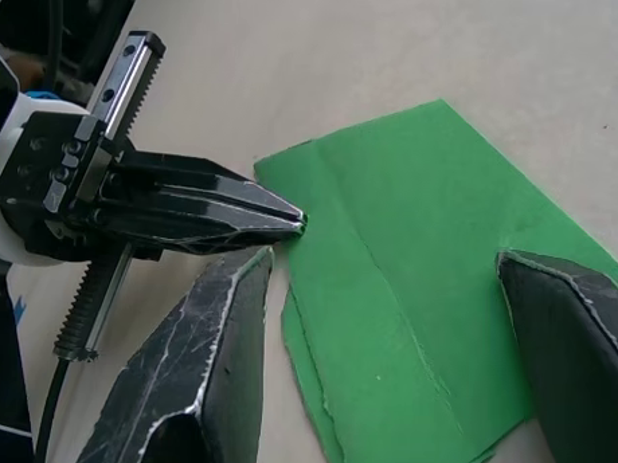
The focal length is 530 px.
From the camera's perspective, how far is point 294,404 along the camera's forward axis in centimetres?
14.4

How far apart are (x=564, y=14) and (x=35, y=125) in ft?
0.529

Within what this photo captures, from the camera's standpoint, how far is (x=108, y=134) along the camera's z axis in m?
0.182

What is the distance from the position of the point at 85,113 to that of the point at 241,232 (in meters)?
0.072

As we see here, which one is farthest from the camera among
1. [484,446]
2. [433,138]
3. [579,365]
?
[433,138]

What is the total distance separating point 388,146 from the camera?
0.506ft

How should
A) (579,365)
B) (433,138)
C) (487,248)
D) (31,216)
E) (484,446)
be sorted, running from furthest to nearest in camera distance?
(31,216), (433,138), (487,248), (484,446), (579,365)

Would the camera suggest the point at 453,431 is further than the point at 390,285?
No

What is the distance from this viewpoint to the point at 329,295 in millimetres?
145

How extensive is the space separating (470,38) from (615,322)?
0.112 m

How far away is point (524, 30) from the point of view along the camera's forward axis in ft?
0.449

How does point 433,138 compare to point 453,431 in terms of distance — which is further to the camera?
point 433,138

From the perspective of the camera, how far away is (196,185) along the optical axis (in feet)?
0.584

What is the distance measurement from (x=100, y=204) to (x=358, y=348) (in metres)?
0.101

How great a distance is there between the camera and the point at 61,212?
0.547 feet

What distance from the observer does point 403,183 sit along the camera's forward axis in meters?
0.142

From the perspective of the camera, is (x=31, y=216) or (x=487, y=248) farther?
(x=31, y=216)

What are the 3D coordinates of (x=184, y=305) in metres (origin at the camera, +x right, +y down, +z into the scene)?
(-0.017, 0.010, 0.077)

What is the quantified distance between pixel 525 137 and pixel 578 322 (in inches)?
2.60

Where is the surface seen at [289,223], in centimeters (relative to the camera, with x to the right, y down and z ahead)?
(-0.6, -0.3, 16.2)

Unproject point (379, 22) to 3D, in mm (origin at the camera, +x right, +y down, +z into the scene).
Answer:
(27, -80, 196)

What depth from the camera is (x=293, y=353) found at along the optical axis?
14.9cm

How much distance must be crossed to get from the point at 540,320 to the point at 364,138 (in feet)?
0.317
